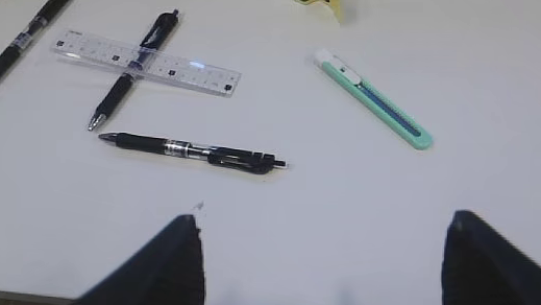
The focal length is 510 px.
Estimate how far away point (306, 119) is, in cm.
41.6
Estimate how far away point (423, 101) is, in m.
0.43
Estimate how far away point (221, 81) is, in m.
0.44
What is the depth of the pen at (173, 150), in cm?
40.5
